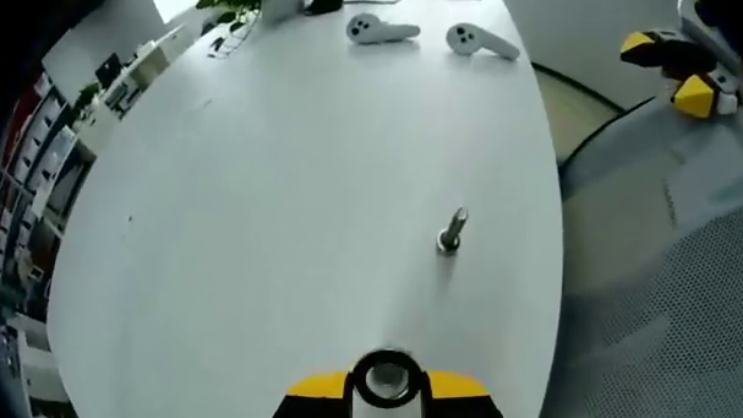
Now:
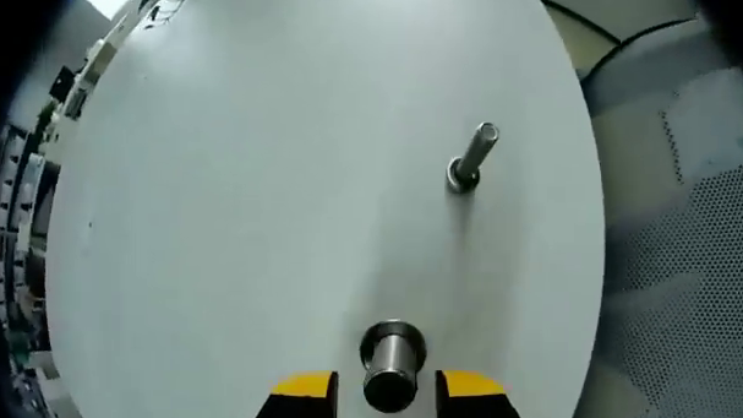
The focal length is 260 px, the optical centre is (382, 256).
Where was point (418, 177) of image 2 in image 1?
[416, 242]
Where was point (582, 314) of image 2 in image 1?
[542, 352]
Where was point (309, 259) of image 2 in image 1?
[331, 292]
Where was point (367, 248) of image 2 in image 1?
[375, 289]
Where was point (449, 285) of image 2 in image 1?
[432, 321]
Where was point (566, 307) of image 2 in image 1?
[527, 345]
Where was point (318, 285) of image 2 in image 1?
[336, 312]
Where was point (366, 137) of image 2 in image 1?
[382, 209]
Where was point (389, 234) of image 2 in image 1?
[392, 281]
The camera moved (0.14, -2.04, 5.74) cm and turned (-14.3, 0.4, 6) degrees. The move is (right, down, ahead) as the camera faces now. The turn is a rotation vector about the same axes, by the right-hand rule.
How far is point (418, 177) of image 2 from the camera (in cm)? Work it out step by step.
Match in image 1: (416, 242)
Lens distortion: small
With the camera's turn undone = (416, 242) rotated by (14.3, -0.4, -6) degrees = (410, 171)
Shift in x = 410 - 418 = -8 px, too small to triangulate
Depth ~ 15.4 cm
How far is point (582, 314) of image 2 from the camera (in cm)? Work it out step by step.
Match in image 1: (542, 352)
Lens distortion: too large to triangulate
Depth ~ 14.1 cm
